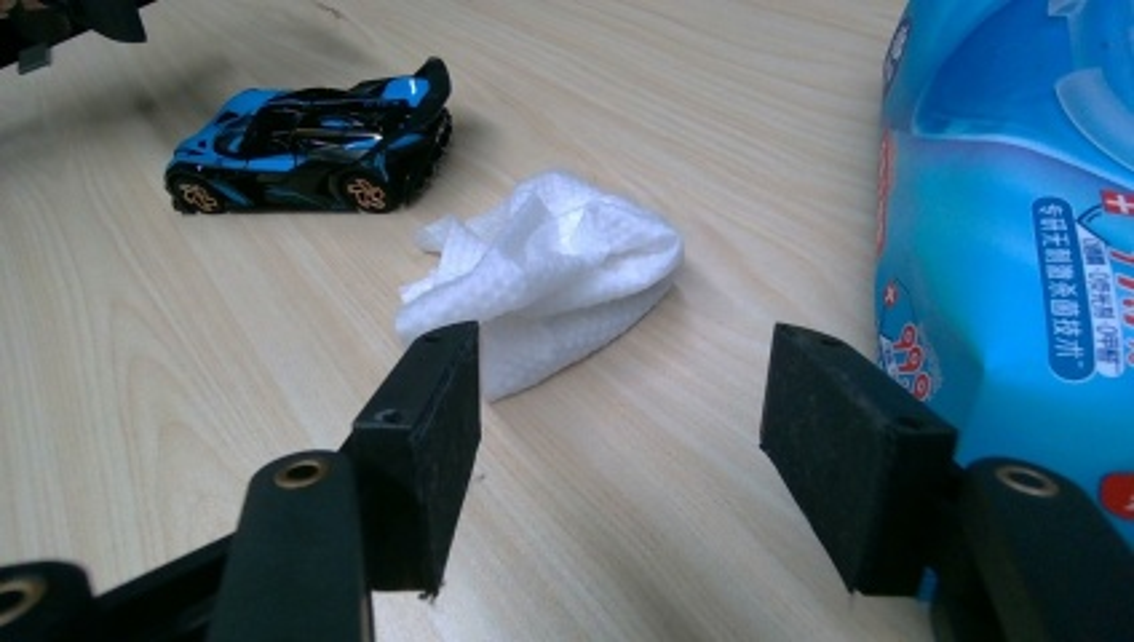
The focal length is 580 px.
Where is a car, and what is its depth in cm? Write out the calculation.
Position in the image: (319, 148)
Edge pixels: (163, 177), (451, 127)
Size in the image = √((451 - 163)² + (177 - 127)²) = 292 px
Physical size ≈ 13.2 cm
Depth = focal length · physical size / size in the image = 580 · 13.2 / 292 = 26.2 cm
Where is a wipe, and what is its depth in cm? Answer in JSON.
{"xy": [557, 266], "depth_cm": 16.2}
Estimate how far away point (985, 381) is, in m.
0.11
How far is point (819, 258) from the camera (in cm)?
19.6
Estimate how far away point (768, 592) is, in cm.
13.8
